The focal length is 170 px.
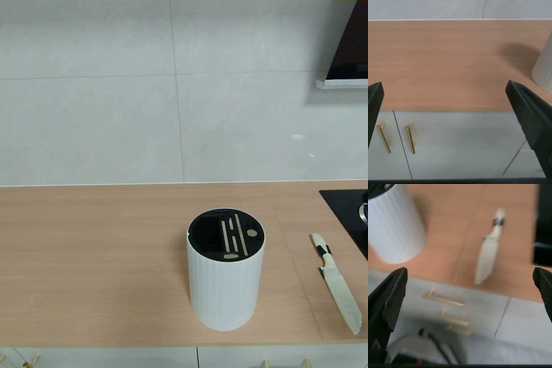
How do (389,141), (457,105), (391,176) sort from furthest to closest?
1. (391,176)
2. (389,141)
3. (457,105)

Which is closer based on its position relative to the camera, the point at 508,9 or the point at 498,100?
the point at 498,100

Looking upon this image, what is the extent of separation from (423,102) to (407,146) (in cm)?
22.6

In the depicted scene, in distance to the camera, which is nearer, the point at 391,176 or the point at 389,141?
the point at 389,141

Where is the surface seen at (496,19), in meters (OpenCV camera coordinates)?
(0.178, -0.371, 0.886)

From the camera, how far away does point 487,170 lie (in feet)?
2.579

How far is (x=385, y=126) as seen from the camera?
0.439 metres

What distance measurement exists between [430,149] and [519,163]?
1.329 feet

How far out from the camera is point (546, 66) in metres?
0.469

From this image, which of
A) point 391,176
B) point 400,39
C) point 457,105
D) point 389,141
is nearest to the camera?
point 457,105

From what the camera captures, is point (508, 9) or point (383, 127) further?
point (508, 9)

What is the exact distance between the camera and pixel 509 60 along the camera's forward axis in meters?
0.595

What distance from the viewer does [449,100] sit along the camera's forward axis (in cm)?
42.4

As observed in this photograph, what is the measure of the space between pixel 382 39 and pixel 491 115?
519 millimetres

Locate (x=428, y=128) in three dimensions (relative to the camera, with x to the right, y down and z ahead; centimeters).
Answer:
(-9.0, 10.3, 46.6)

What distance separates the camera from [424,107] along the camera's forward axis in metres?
0.399

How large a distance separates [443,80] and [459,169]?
1.572 ft

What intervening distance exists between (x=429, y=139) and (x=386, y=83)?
0.219 meters

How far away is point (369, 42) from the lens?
611mm

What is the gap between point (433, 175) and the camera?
82.0 cm

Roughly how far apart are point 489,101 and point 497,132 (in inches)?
5.18

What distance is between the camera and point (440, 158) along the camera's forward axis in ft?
2.119

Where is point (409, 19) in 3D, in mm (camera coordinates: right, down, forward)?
(-256, -368, 814)
